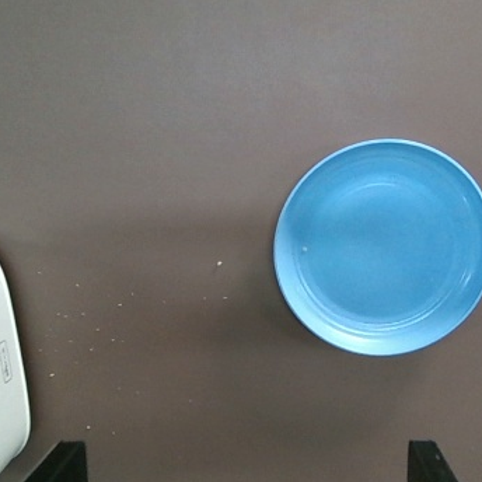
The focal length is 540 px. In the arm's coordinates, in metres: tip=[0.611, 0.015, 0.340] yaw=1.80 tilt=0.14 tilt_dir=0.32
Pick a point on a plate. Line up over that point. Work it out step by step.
Plate: at (386, 241)
Where the gripper would land: (266, 228)
Offset right in the image ≈ 0.110 m
Offset up in the image ≈ -0.015 m
Image right, in the arm's axes = (cos(yaw), sin(yaw)) = (cos(1.80), sin(1.80)) = (-0.227, 0.974)
Image up, in the arm's axes = (-sin(yaw), cos(yaw)) = (-0.974, -0.227)
Move = offset right × image right + offset up × image up = 0.110 × (-0.227, 0.974) + (-0.015) × (-0.974, -0.227) = (-0.010, 0.111) m
New position = tip + move = (0.611, 0.015) + (-0.010, 0.111) = (0.601, 0.126) m
Length of the move = √((-0.010)² + 0.111²) = 0.111 m
Lined up before moving (within 0.02 m)? 0.111 ≥ 0.02, so no
